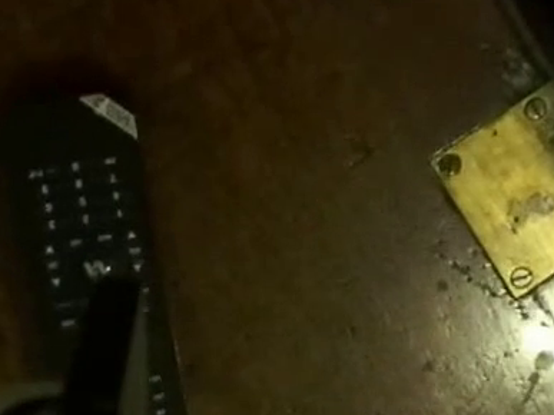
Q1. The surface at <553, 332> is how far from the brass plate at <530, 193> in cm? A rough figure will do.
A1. 7

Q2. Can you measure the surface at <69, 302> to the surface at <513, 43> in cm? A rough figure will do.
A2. 22

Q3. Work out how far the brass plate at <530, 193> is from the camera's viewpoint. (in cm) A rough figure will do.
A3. 48

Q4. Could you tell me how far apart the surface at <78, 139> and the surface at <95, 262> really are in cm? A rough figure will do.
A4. 5

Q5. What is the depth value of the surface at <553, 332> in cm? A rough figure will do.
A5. 50

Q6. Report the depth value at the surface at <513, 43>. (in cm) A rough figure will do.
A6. 46

